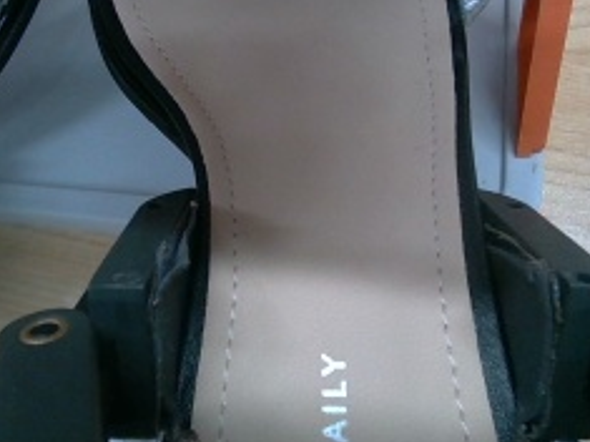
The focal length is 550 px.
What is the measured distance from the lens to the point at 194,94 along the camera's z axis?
95 millimetres

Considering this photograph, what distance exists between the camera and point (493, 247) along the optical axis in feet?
0.279

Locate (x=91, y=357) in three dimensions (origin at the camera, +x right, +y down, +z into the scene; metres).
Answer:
(-0.023, 0.015, 0.061)

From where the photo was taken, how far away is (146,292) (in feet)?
0.220

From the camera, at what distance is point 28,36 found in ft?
0.662

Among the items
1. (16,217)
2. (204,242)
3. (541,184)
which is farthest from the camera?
(16,217)

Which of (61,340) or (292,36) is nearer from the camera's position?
(61,340)

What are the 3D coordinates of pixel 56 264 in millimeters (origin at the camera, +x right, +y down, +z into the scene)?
(-76, 14, 174)

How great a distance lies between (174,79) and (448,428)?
0.231 feet

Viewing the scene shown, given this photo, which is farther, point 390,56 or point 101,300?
point 390,56

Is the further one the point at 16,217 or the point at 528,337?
the point at 16,217

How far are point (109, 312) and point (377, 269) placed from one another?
37mm

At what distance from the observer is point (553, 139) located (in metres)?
0.157

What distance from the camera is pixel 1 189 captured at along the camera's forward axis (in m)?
0.178

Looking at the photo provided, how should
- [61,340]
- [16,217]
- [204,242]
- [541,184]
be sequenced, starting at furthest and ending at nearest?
[16,217] > [541,184] > [204,242] > [61,340]

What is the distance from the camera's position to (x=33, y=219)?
0.176 metres

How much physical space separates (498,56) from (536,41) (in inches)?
1.26

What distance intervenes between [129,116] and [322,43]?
10.1 centimetres

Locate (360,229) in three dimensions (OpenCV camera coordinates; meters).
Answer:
(0.010, 0.001, 0.084)

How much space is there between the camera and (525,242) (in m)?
0.079

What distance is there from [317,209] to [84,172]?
115 mm

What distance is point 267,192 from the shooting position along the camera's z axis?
3.44 inches

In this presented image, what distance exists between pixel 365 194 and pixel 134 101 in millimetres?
49
